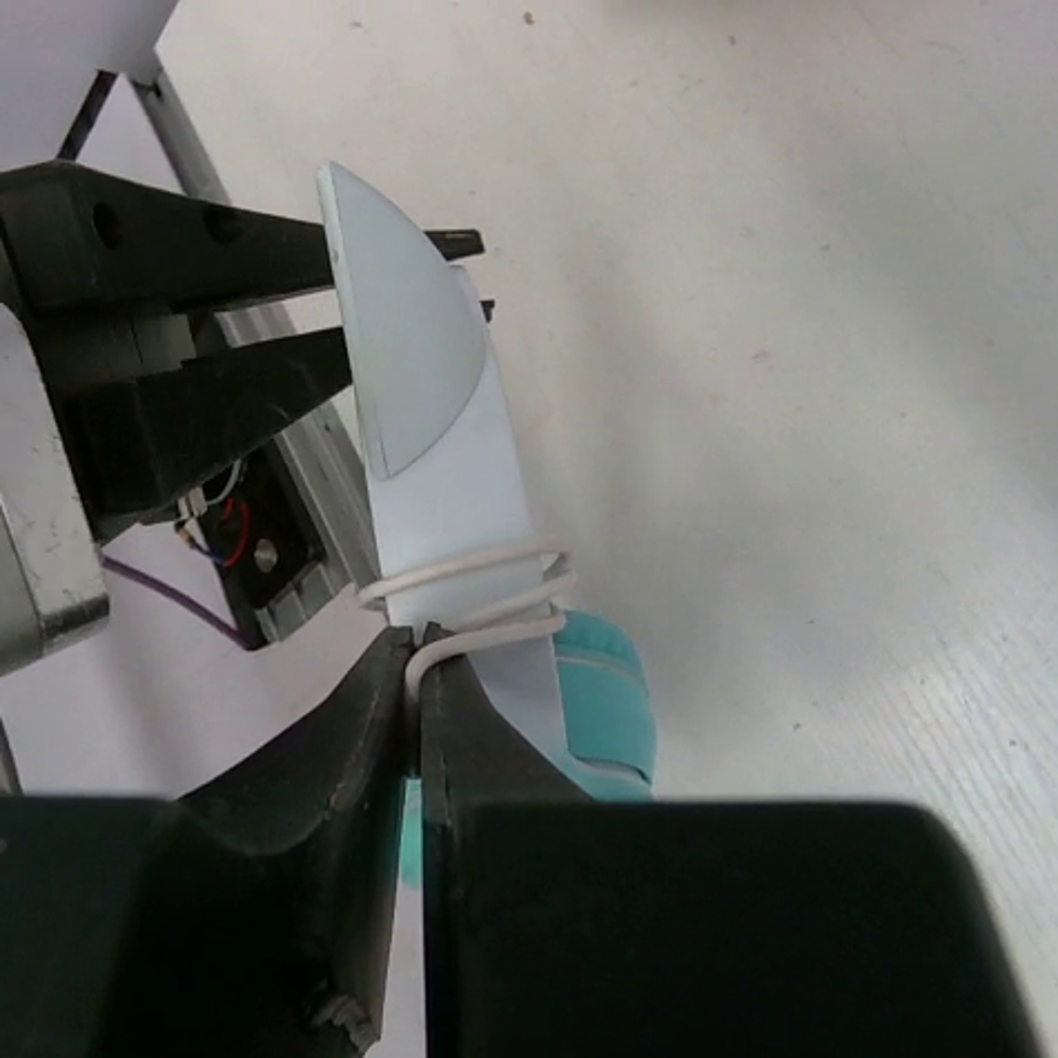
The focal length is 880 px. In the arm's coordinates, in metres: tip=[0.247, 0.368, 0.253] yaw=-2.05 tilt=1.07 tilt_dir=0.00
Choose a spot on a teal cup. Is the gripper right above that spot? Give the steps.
Teal cup: pixel (600, 702)
Going straight down, the gripper lands at: (418, 644)
Gap right in the picture: about -0.001 m
Gap up in the picture: about -0.018 m
Picture right, in the arm's axes = (cos(yaw), sin(yaw)) = (cos(-2.05), sin(-2.05)) = (-0.461, -0.887)
Picture up, in the arm's axes = (-sin(yaw), cos(yaw)) = (0.887, -0.461)
Move = gap right * picture right + gap up * picture up = -0.001 * (-0.461, -0.887) + (-0.018) * (0.887, -0.461) = (-0.016, 0.009) m
Target = tip + move = (0.247, 0.368) + (-0.016, 0.009) = (0.231, 0.377) m
Length of the move = sqrt((-0.016)^2 + 0.009^2) = 0.018 m
Lined up (within 0.02 m)? 0.018 < 0.02, so yes
